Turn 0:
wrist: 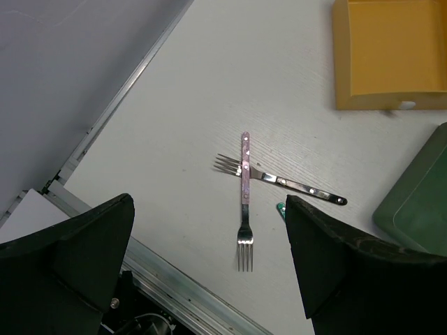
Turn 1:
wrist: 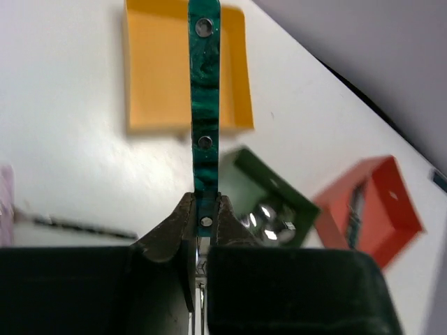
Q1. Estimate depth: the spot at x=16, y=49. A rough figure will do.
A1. 356 millimetres

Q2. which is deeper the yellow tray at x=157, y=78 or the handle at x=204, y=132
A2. The yellow tray

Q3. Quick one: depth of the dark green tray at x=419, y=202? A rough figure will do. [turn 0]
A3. 423 millimetres

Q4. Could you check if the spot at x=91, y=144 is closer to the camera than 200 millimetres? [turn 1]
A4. No

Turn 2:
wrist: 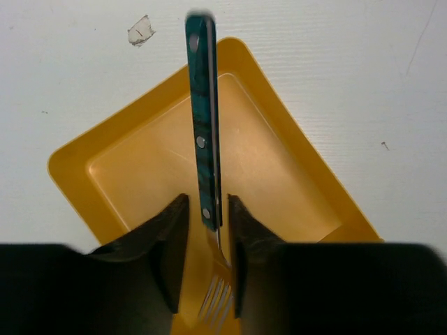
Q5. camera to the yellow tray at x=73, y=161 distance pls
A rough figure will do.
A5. 238 millimetres

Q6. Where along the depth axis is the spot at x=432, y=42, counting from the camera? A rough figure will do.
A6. 271 millimetres

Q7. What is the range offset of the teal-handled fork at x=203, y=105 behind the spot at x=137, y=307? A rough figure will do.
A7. 46 millimetres

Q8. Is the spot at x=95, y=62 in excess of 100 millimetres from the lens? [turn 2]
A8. Yes

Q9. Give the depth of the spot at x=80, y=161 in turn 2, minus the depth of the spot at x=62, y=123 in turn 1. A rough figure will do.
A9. -123 millimetres

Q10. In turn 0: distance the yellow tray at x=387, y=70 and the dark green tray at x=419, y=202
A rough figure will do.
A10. 219 millimetres

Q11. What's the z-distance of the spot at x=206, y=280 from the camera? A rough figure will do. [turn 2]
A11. 260 millimetres

